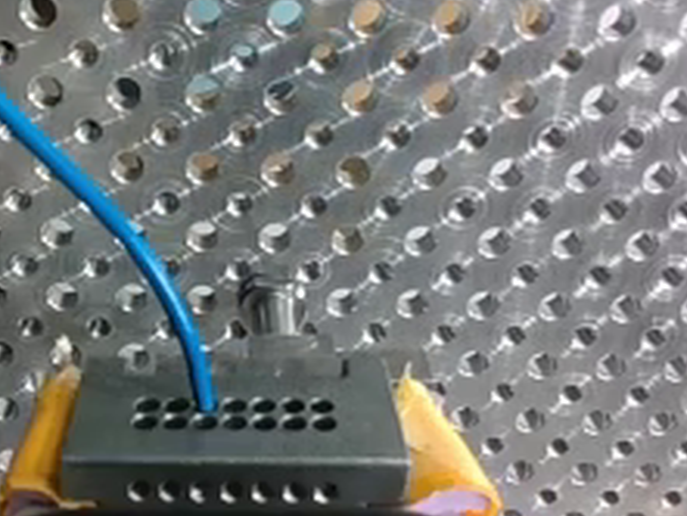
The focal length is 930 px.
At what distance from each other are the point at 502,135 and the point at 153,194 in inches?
3.63

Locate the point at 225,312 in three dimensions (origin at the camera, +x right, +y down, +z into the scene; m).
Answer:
(-0.034, 0.016, 0.266)

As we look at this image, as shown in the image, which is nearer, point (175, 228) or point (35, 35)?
point (35, 35)

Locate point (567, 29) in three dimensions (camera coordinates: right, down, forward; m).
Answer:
(0.054, -0.056, 0.240)

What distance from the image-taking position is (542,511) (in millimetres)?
312

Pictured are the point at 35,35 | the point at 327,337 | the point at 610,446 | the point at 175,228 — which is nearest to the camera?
the point at 35,35

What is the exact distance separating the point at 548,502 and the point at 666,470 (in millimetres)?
37

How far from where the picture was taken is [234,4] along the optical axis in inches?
8.94

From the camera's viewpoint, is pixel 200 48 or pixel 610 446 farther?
pixel 610 446

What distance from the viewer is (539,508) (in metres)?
0.31

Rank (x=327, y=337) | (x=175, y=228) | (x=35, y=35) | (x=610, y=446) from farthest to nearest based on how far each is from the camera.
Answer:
1. (x=610, y=446)
2. (x=327, y=337)
3. (x=175, y=228)
4. (x=35, y=35)

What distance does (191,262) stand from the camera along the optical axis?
25.8cm

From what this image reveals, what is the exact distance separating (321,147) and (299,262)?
0.03 metres

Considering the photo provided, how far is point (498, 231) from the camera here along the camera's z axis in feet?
0.86

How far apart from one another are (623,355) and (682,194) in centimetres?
5.2

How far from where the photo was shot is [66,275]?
25.6cm

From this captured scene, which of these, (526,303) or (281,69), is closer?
(281,69)

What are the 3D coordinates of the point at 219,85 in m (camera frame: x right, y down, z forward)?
(-0.031, -0.044, 0.236)

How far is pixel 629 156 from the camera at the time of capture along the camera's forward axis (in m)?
0.26

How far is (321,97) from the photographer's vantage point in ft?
0.79

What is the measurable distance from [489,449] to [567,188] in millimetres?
90

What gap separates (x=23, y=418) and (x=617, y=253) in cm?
17.9

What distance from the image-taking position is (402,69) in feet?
0.79
